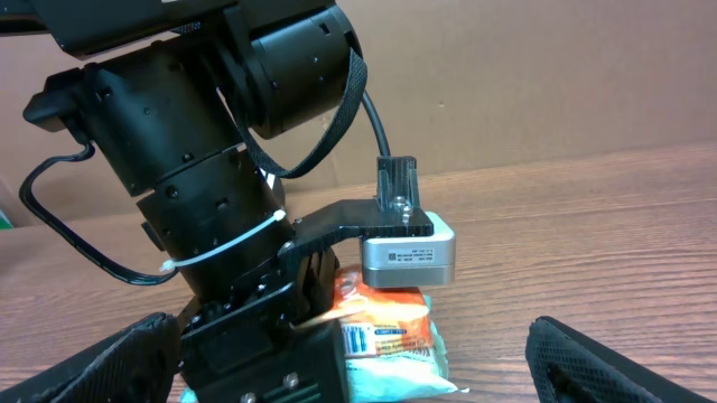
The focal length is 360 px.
Which is nearer to the camera, would you say: the point at column 645, row 352 or the point at column 283, row 251? The point at column 283, row 251
depth of the point at column 457, row 91
Give it in inches. Roughly is fine. Spell it out. Twenty-two inches
Which sits closer to the camera, the point at column 86, row 277 or the point at column 396, row 341, in this frame? The point at column 396, row 341
Give me the direct distance from the point at column 412, row 26 to the point at column 457, row 91. Give it in inches. Roughly is fine. Spell it out. Five inches
Which sits in front relative to the camera, the point at column 353, row 94 or the point at column 412, row 26? The point at column 353, row 94
